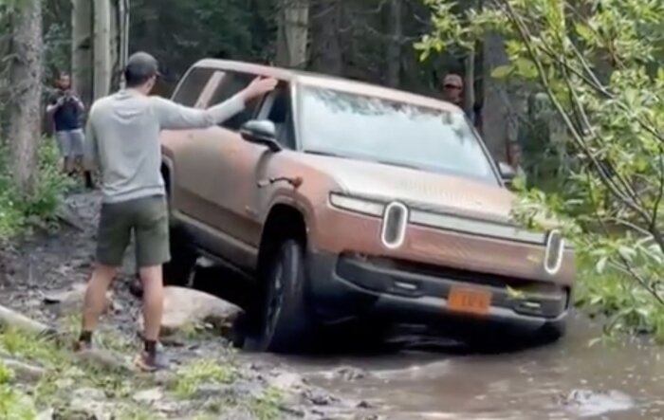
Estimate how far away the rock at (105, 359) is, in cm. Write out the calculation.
Edge pixels: (77, 351), (132, 371)
Actual size ≈ 29.5 cm
Size in pixels = √((132 − 77)² + (371 − 351)²) = 59 px
Focal length ≈ 2150 px
Depth = focal length × actual size / size in pixels = 2150 × 29.5 / 59 = 1075.0 cm
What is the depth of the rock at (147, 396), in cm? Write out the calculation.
Edge pixels: (133, 398), (162, 392)
Actual size ≈ 14.2 cm
Size in pixels = √((162 − 133)² + (398 − 392)²) = 30 px
Depth = focal length × actual size / size in pixels = 2150 × 14.2 / 30 = 1017.7 cm
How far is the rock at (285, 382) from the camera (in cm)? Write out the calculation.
Edge pixels: (269, 382), (303, 380)
Actual size ≈ 17.7 cm
Size in pixels = √((303 − 269)² + (382 − 380)²) = 34 px
Depth = focal length × actual size / size in pixels = 2150 × 17.7 / 34 = 1119.3 cm
